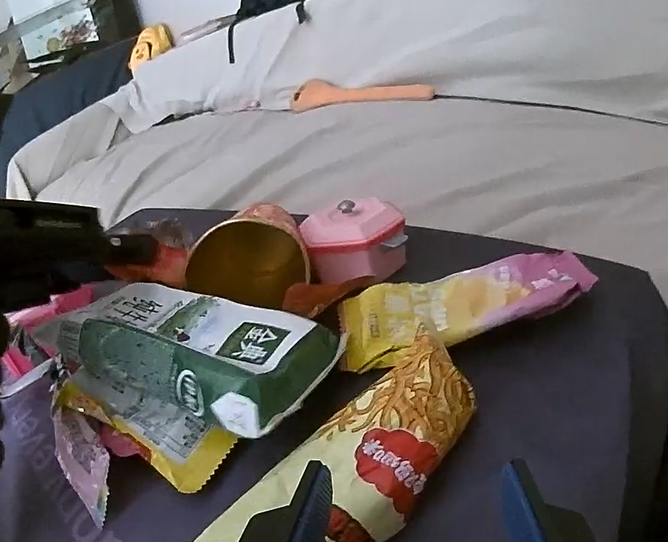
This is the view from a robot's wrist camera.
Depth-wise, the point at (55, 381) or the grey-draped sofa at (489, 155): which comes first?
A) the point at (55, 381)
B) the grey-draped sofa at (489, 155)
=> A
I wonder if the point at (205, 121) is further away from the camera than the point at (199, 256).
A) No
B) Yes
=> B
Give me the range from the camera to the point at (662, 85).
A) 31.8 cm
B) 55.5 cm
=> B
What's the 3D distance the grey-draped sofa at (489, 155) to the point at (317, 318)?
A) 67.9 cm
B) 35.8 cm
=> B
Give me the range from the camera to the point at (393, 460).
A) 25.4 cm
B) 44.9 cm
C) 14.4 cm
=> C
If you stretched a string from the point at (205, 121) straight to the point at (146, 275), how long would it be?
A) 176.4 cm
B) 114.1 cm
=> B
